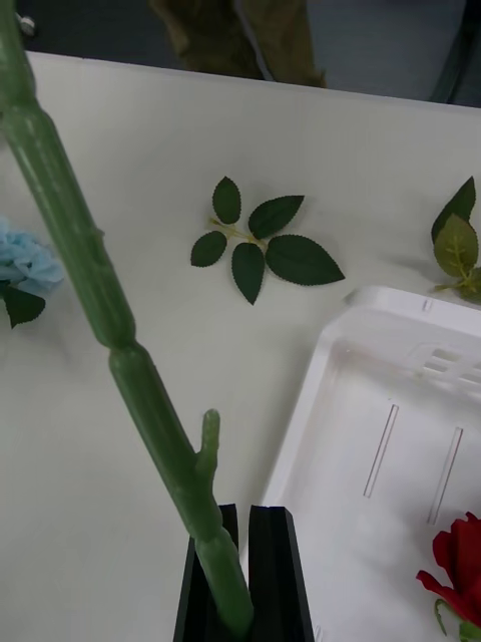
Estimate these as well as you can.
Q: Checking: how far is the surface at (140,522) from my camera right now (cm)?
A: 36.4 centimeters
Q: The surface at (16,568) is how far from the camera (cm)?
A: 39.5 centimeters
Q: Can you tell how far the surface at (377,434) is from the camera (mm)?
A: 308 millimeters
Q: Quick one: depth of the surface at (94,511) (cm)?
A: 38.1 centimeters
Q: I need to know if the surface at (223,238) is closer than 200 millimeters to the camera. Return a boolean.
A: false
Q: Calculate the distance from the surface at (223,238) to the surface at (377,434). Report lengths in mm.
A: 228 millimeters
